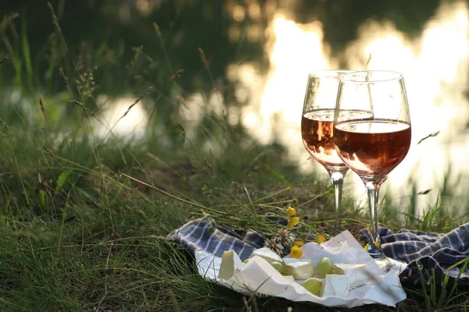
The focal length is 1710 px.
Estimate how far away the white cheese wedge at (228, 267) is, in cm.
185.0
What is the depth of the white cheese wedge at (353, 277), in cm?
184.3
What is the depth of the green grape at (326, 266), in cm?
185.2
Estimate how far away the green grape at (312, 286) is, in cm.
182.3
